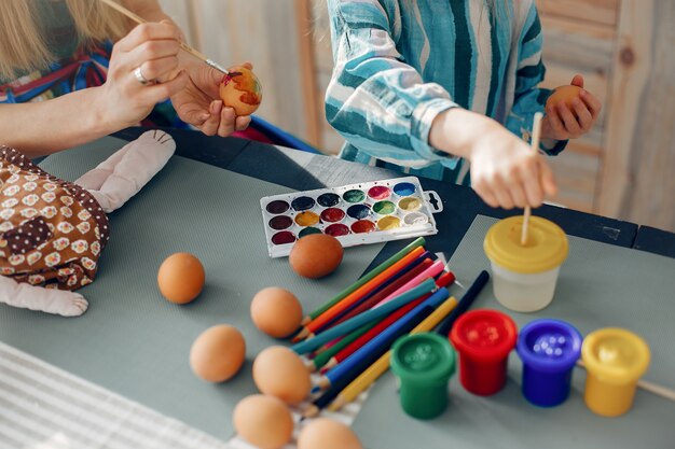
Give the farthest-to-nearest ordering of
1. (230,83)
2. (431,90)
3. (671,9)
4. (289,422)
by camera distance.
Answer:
(671,9)
(230,83)
(431,90)
(289,422)

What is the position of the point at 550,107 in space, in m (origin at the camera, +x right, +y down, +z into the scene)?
(0.29, -0.16, 1.16)

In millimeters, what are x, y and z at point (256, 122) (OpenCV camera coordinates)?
(-126, -158, 1295)

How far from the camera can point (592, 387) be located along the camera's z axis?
30.5 inches

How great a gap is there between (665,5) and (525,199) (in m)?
0.99

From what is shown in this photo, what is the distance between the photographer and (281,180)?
44.0 inches

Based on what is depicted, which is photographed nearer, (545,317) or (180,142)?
(545,317)

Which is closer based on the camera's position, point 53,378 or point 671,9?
point 53,378

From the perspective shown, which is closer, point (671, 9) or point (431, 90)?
point (431, 90)

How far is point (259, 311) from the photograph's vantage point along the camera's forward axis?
875 mm

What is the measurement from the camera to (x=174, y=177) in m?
1.14

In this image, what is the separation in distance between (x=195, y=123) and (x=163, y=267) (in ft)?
1.03

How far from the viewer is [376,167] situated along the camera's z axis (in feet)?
3.69

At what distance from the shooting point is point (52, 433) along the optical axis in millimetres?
813

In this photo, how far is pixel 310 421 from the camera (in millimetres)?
791

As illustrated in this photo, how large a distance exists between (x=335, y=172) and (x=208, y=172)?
17 cm

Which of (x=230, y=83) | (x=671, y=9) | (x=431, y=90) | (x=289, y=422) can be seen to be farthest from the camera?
(x=671, y=9)

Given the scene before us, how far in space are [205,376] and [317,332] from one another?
0.41ft

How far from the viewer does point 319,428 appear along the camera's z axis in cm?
75

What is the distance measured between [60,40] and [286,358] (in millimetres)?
794

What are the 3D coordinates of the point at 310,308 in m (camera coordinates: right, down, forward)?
(-0.03, 0.09, 0.91)

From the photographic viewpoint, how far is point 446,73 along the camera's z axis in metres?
1.17

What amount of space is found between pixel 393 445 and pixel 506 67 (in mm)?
675
